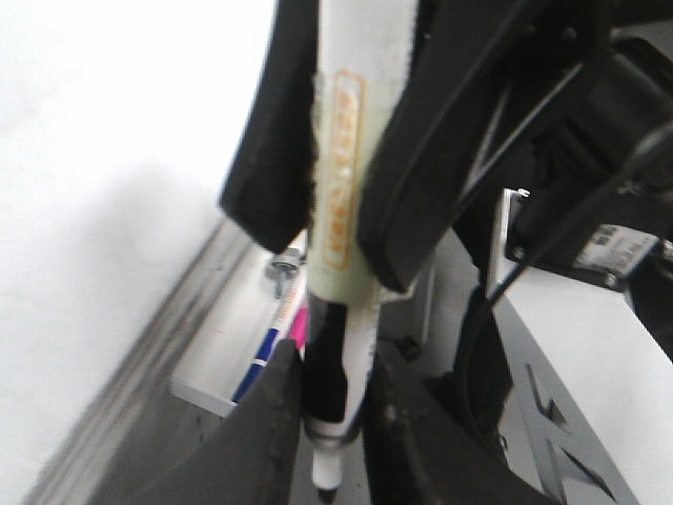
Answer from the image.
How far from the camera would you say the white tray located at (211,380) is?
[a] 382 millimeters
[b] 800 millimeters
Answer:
[a]
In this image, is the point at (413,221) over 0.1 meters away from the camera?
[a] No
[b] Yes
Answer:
[a]
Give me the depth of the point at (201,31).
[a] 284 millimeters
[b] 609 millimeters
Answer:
[a]
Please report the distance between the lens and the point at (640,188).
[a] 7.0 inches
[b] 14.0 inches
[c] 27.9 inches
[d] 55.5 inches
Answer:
[b]
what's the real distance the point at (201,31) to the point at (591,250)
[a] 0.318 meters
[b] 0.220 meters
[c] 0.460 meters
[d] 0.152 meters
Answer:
[a]
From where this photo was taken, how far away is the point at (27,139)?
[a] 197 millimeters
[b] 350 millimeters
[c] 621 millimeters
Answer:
[a]
